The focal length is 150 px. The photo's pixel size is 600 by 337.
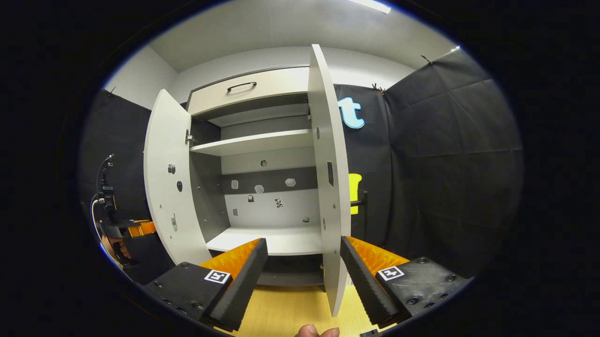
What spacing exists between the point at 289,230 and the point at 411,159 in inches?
32.67

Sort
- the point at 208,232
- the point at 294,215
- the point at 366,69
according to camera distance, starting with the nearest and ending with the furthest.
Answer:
the point at 208,232 < the point at 294,215 < the point at 366,69

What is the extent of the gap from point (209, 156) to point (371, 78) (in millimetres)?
1415

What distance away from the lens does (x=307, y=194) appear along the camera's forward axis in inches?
28.19

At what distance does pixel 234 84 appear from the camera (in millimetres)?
422

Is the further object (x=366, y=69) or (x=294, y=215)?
(x=366, y=69)

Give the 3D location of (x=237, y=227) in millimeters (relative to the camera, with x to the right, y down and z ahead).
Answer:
(-329, 325, 687)

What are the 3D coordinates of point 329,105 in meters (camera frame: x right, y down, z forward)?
(0.039, -0.104, 0.186)

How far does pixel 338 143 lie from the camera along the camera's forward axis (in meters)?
0.185

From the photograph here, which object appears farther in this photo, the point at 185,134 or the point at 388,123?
the point at 388,123

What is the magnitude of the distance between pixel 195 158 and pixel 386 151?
1097 mm

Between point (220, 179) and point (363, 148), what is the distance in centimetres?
87.3

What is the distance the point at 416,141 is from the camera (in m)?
0.687

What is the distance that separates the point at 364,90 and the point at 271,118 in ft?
2.791

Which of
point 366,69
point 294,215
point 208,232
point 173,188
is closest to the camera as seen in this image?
point 173,188

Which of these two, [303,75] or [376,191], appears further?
[376,191]

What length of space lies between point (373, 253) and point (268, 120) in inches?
28.39

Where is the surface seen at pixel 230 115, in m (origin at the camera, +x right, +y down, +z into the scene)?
(-0.290, -0.264, 0.528)

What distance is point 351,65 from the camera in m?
1.013

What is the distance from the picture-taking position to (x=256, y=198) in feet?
2.320

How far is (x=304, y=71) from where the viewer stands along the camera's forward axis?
1.421ft

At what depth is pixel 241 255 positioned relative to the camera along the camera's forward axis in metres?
0.100

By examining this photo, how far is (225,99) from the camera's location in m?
0.418
